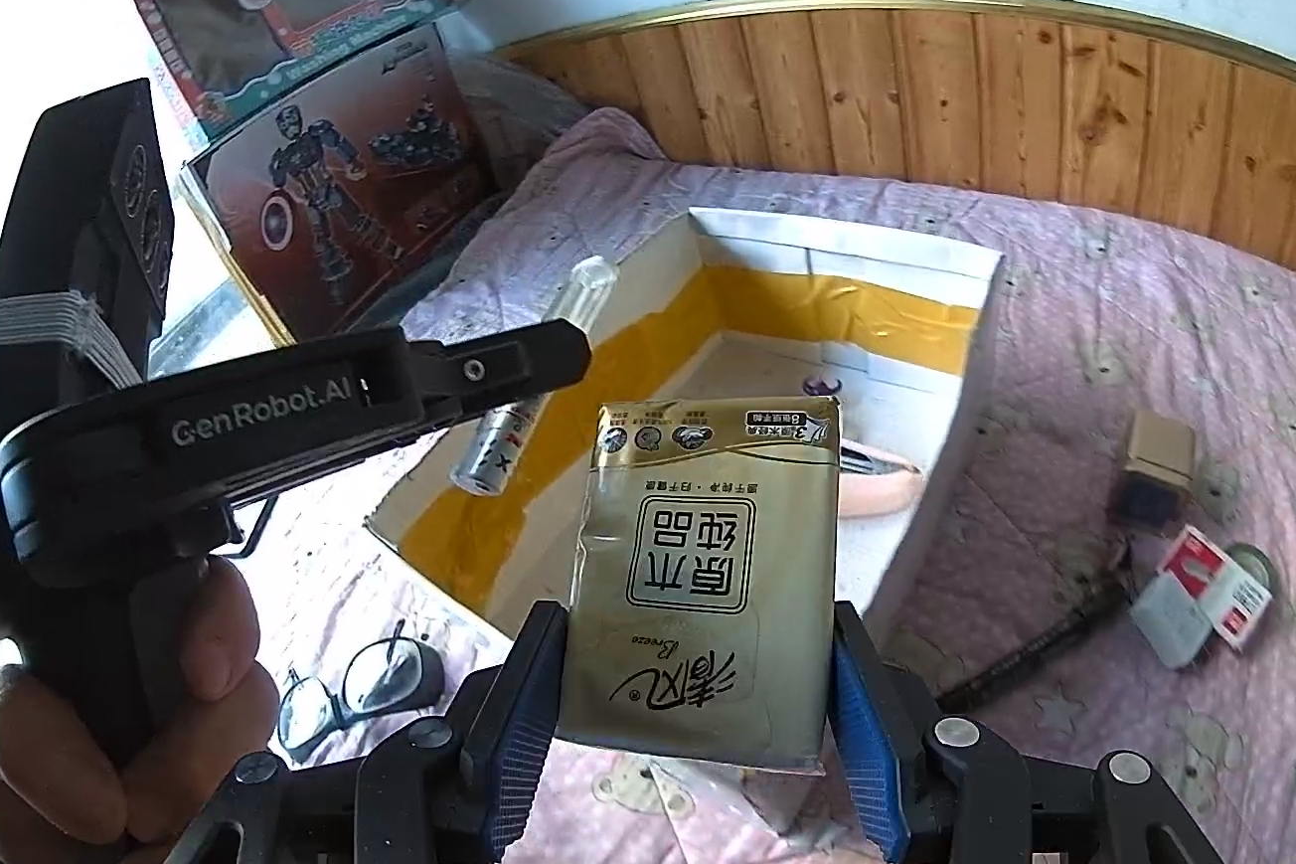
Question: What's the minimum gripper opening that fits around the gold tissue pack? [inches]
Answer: 1.9 in

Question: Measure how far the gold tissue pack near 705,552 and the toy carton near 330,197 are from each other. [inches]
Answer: 31.7 in

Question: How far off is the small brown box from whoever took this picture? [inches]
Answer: 10.6 in

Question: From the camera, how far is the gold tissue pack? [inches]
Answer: 4.4 in

